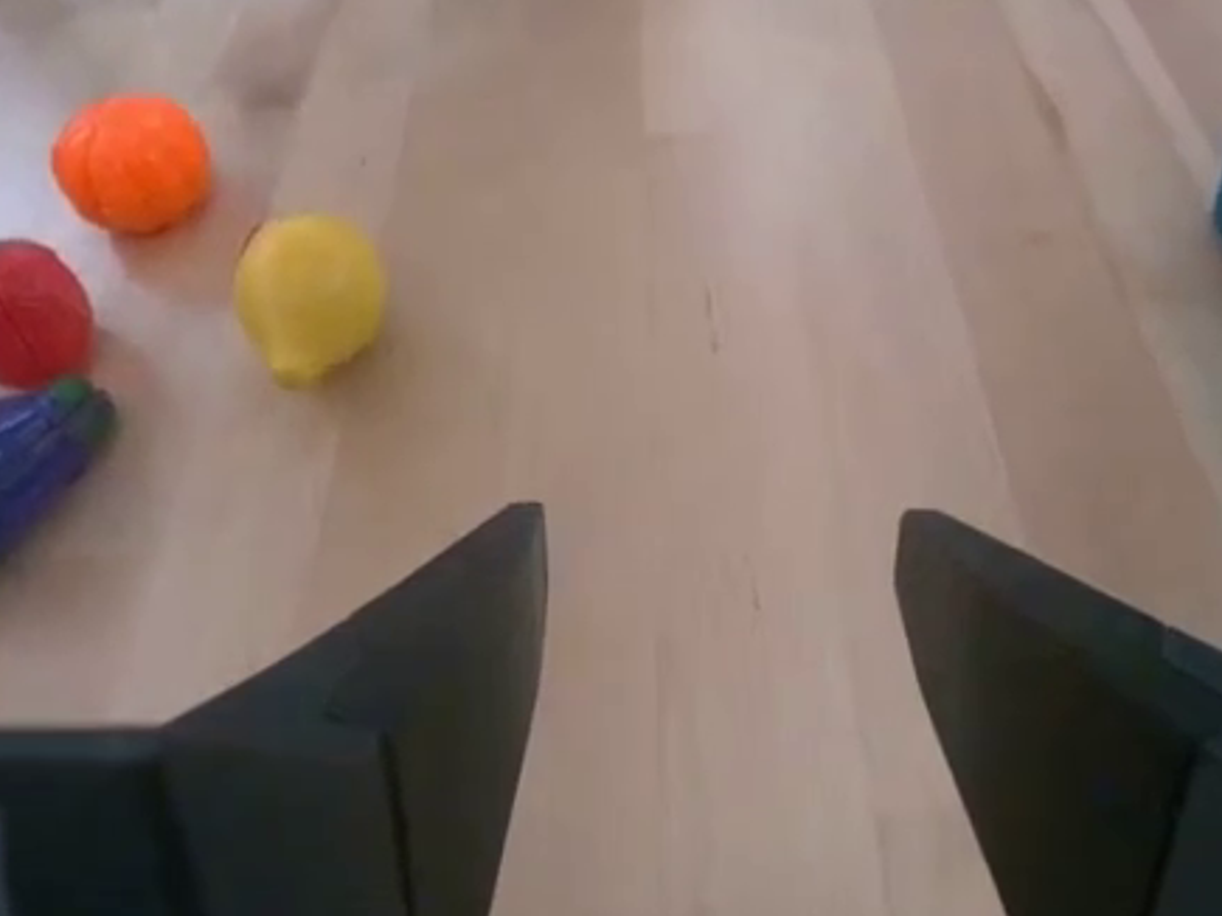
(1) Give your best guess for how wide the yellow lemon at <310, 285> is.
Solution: Roughly 1.7 in.
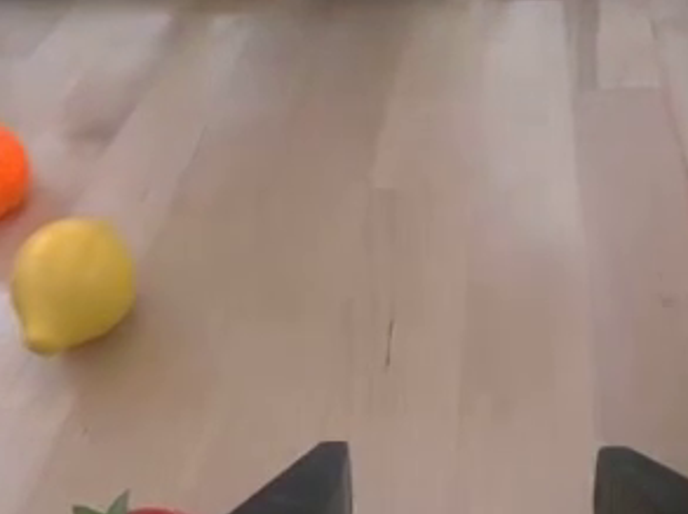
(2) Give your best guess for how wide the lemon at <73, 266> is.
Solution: Roughly 1.7 in.
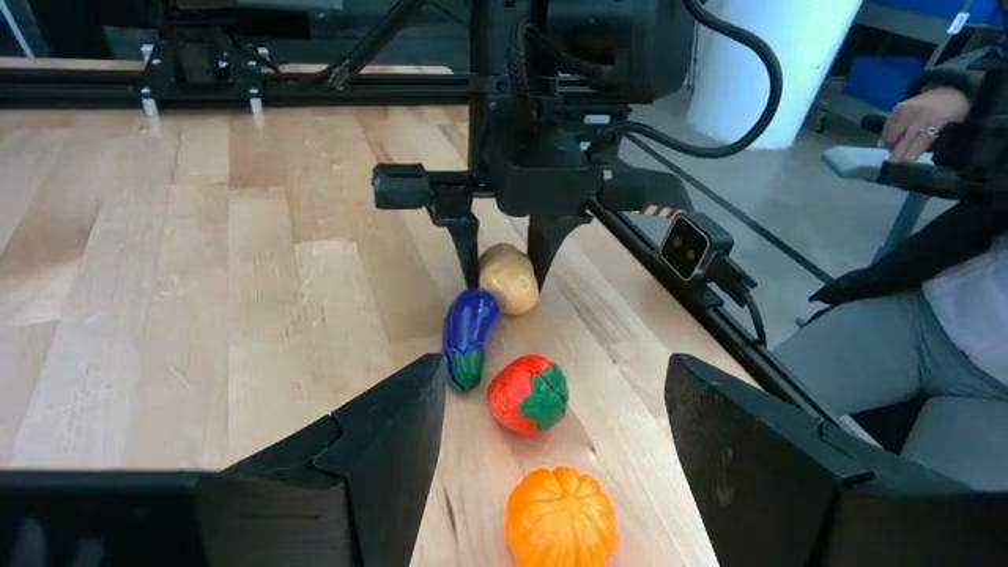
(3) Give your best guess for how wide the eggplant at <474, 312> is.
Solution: Roughly 1.1 in.
